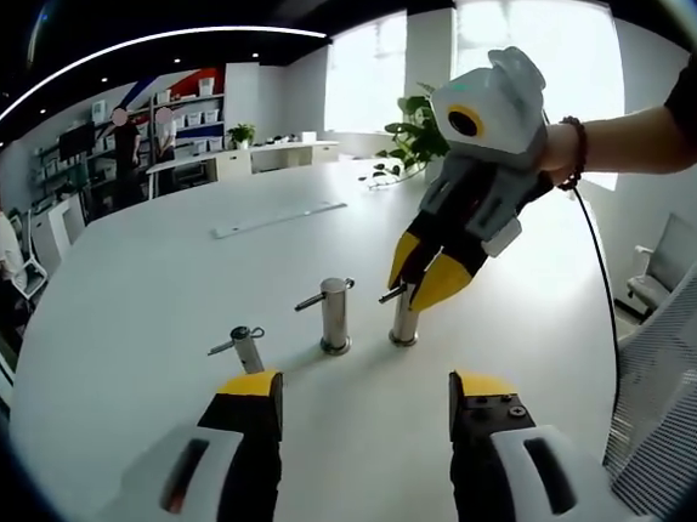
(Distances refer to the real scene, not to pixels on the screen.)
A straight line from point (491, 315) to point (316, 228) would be 12.3 in long.
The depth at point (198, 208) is 23.0 in.
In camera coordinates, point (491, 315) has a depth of 9.7 in.
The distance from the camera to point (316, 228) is 17.6 in.
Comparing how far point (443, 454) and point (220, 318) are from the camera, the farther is point (220, 318).
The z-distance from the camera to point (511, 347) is 8.0 in.
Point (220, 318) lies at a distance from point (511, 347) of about 11.5 in.
